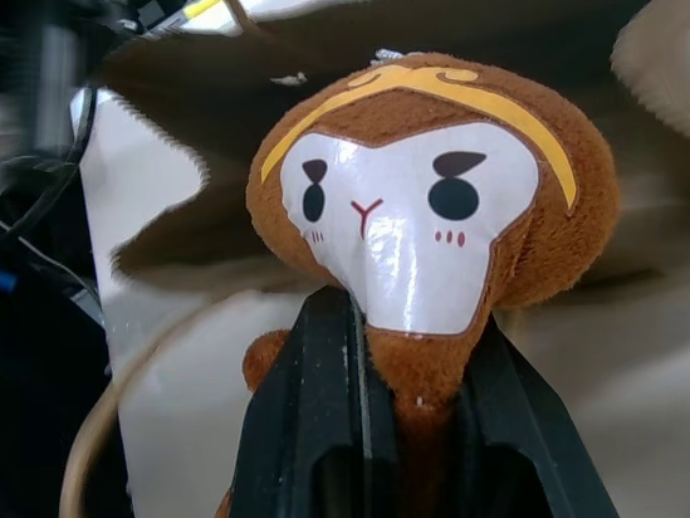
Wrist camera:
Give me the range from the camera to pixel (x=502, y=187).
approximately 70 mm
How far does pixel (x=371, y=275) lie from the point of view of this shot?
approximately 68 mm
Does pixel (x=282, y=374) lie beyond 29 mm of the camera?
yes
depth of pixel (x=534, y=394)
approximately 63 mm
